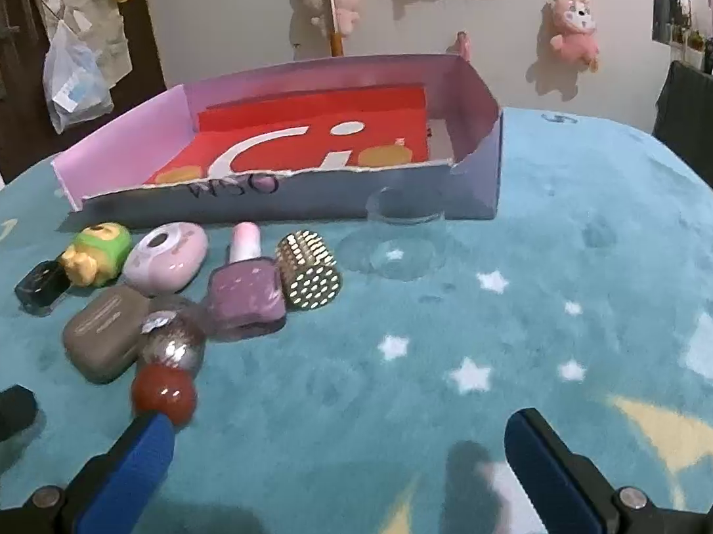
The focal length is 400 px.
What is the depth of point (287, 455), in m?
0.13
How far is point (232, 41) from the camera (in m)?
1.15
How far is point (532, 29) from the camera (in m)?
0.94
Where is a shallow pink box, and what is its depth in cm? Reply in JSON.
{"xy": [105, 172], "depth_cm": 30.0}
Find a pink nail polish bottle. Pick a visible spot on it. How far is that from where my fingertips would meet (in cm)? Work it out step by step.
Where the fingertips would meet: pixel (340, 407), depth: about 12.9 cm
Pink nail polish bottle: pixel (247, 302), depth: about 17.1 cm
Ahead = object depth - fingertip depth = 17.1 - 12.9 = 4.2 cm
Right of the fingertips: about -4.0 cm
Down from the fingertips: about -3.4 cm
Total distance = sqrt(ahead^2 + right^2 + down^2) = sqrt(4.2^2 + (-4.0)^2 + (-3.4)^2) = 6.7 cm
